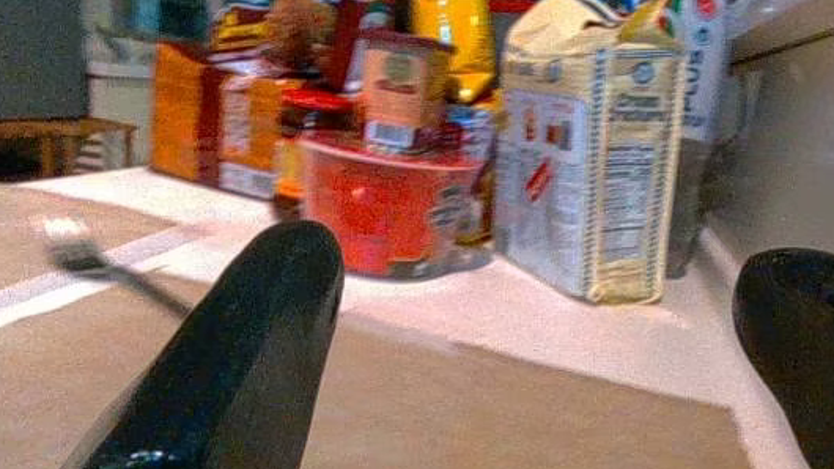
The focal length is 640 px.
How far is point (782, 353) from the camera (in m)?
0.09
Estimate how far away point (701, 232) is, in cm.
57.7
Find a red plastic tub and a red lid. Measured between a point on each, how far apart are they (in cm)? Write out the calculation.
Red plastic tub: at (392, 208), depth ≈ 39.6 cm
Red lid: at (304, 98), depth ≈ 48.8 cm
Difference across the image ≈ 12.2 cm
Depth difference = 48.8 - 39.6 = 9.2 cm
Total distance = √(difference across the image² + depth difference²) = √(12.2² + 9.2²) = 15.3 cm
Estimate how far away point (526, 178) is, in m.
0.47
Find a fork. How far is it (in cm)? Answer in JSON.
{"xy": [71, 247], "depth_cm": 36.9}
